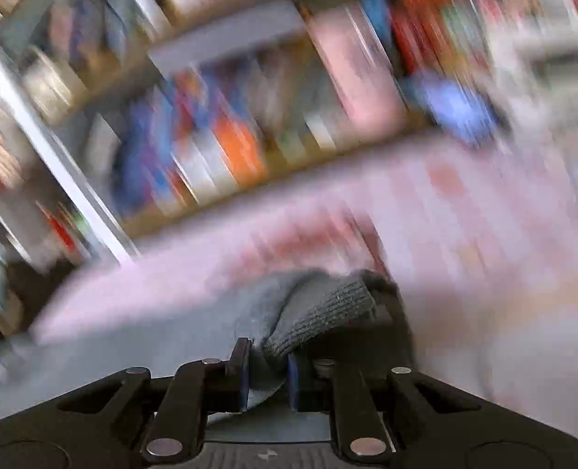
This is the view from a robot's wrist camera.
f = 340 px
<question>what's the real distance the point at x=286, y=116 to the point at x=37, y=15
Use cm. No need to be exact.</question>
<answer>50 cm.</answer>
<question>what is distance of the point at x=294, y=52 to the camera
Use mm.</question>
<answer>477 mm.</answer>
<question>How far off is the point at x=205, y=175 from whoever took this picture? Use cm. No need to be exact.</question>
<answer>56 cm.</answer>
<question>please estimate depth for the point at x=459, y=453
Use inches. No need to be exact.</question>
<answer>2 in.</answer>
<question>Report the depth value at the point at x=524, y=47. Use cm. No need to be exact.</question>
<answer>28 cm.</answer>
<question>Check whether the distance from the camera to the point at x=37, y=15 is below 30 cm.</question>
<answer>Nope.</answer>
